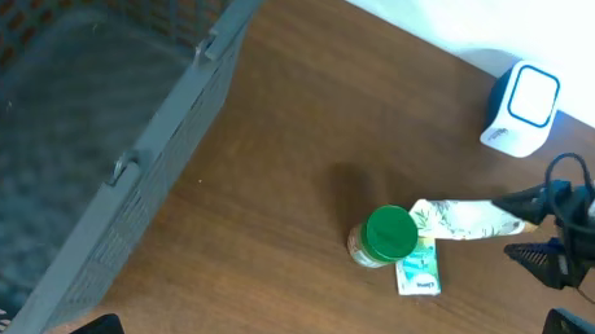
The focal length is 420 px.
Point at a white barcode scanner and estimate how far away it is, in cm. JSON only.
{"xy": [526, 87], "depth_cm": 64.1}
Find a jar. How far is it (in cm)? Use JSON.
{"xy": [383, 237], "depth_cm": 50.0}
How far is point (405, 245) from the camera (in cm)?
50.4
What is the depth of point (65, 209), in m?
0.483
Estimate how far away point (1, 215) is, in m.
0.465
